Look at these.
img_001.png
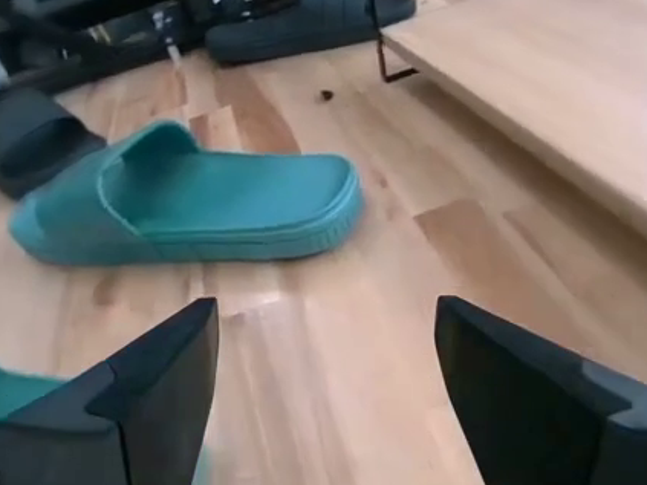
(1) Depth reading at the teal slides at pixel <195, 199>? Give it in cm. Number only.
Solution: 32.8
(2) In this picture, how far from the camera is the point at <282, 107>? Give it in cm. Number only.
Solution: 45.5
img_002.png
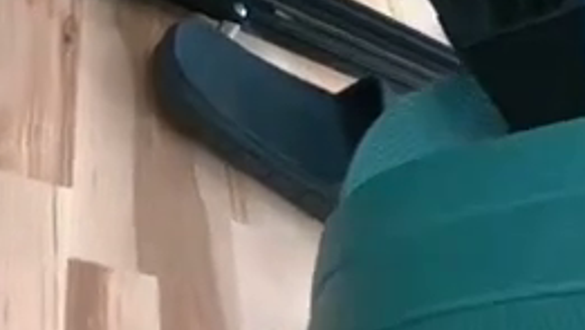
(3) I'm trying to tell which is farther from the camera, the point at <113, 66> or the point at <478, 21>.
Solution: point at <113, 66>
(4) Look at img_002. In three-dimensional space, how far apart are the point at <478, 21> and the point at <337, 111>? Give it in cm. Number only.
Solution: 30.3
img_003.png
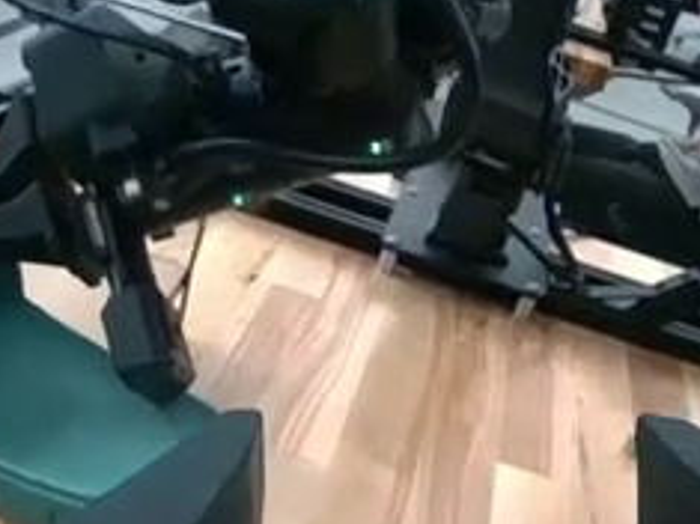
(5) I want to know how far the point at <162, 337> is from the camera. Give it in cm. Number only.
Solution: 39.5
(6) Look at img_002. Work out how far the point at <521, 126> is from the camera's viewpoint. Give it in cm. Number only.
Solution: 17.1
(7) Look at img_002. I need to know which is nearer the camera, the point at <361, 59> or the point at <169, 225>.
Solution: point at <169, 225>
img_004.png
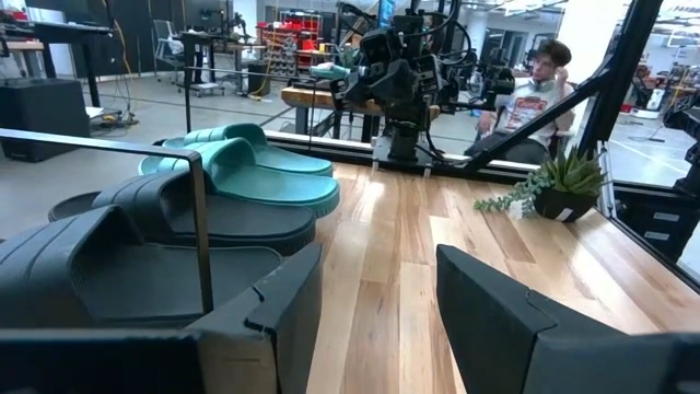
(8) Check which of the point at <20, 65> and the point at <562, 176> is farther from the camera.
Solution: point at <20, 65>
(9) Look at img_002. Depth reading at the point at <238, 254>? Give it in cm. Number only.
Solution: 39.0
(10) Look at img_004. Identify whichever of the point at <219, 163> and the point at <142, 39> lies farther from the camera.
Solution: point at <142, 39>
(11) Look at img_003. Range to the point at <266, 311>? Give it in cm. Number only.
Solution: 64.1
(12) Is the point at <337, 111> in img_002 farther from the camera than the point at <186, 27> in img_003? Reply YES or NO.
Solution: YES
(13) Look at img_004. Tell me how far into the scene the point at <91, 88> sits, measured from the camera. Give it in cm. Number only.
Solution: 387.6
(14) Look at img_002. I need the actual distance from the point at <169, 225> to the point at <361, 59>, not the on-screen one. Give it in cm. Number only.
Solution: 26.3
